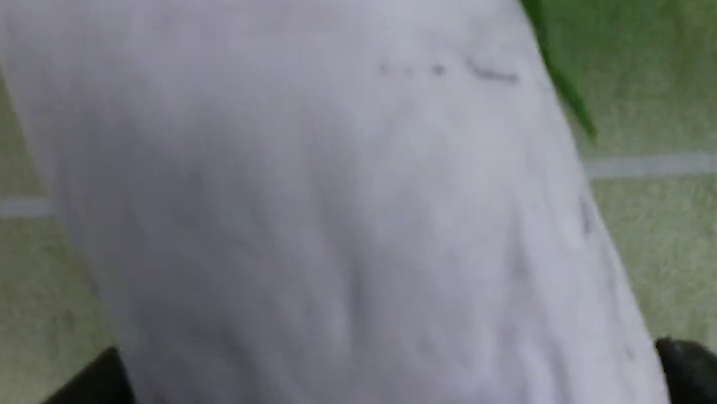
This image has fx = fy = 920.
Estimate depth: the point at [132, 290]. Answer in cm. Format: JSON Answer: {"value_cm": 8.4}
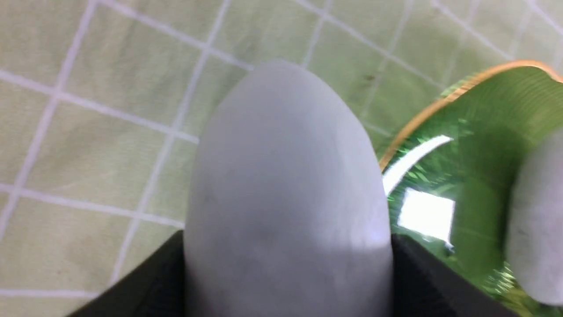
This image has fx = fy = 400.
Estimate depth: the point at [262, 14]. Answer in cm. Format: JSON Answer: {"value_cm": 18.9}
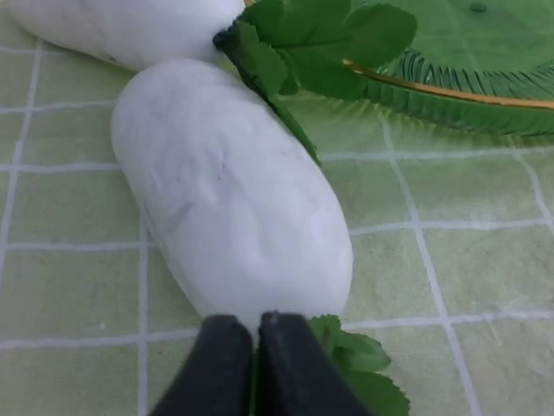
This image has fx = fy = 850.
Estimate depth: the point at [109, 249]. Answer in cm. Format: JSON Answer: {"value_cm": 28.9}
